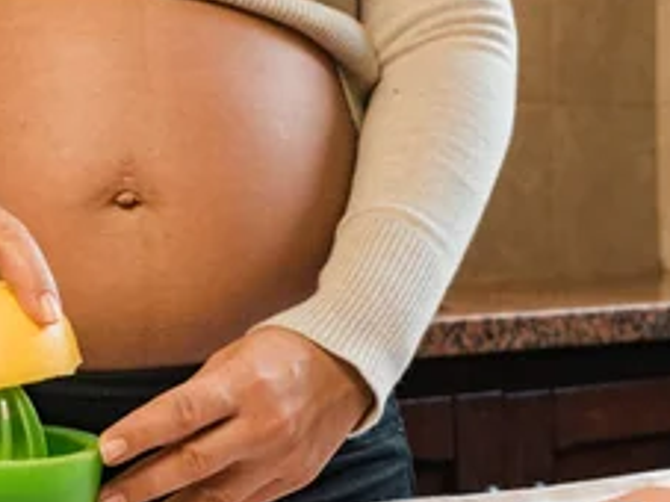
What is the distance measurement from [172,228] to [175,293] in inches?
1.5

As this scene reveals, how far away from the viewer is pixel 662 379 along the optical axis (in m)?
2.08

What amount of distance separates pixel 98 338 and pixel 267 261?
4.2 inches

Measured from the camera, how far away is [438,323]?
1.89 meters

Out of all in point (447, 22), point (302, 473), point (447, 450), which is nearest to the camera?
point (302, 473)

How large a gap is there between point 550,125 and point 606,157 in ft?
0.38

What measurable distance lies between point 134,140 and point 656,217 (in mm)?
1791

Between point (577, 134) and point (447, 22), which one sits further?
point (577, 134)

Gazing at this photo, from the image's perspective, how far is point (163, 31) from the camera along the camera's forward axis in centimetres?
113

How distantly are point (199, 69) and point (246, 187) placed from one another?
0.07 m

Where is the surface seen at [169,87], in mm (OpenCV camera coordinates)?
(-96, -96, 1124)

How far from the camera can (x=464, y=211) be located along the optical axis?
1106mm

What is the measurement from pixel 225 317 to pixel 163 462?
0.22 meters

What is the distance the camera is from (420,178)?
1.09 metres

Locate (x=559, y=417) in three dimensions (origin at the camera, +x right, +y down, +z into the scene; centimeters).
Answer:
(24, 18, 201)

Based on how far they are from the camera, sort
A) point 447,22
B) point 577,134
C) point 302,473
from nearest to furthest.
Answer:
point 302,473 → point 447,22 → point 577,134

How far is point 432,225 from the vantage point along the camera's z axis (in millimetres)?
1077

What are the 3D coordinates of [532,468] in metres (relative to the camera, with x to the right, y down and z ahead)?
(0.21, 0.23, 2.01)

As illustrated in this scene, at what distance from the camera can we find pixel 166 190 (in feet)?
3.67

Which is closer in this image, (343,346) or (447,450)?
(343,346)

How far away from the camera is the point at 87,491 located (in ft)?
2.80

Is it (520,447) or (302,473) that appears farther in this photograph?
(520,447)

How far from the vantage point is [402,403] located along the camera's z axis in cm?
190
